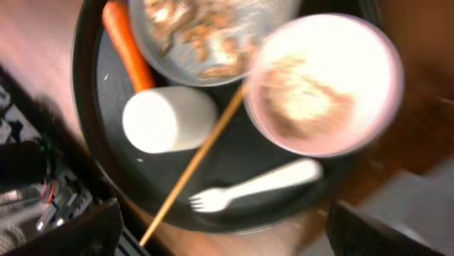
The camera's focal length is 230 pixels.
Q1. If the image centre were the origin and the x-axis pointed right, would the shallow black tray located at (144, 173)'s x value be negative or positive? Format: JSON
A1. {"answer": "negative"}

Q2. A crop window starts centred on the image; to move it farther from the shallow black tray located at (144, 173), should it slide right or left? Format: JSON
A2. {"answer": "right"}

